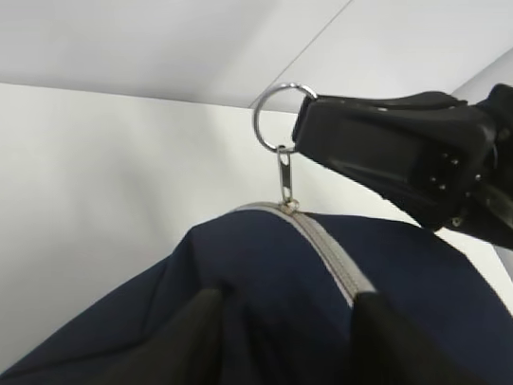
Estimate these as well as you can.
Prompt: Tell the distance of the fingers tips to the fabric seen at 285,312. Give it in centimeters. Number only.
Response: 1.0

